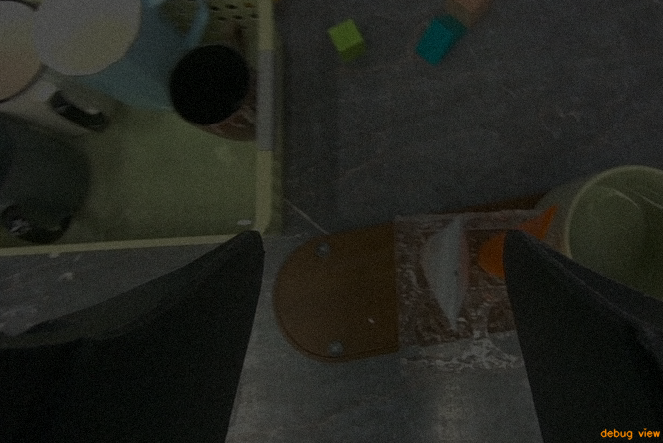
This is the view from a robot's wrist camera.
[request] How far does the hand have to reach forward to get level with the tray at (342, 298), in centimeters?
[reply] 8.4
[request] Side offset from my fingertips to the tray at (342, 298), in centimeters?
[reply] left by 3.4
